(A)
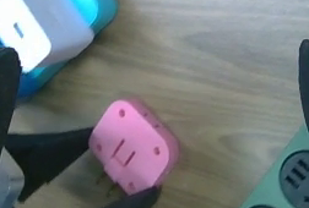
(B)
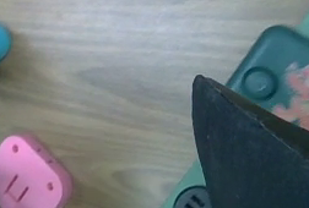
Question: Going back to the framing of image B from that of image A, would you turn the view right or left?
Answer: right

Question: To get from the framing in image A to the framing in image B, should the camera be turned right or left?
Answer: right

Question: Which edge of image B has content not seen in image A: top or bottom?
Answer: top

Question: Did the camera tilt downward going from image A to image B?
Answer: no

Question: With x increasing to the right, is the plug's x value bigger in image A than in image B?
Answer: yes

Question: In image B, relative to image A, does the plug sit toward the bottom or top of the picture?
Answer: bottom

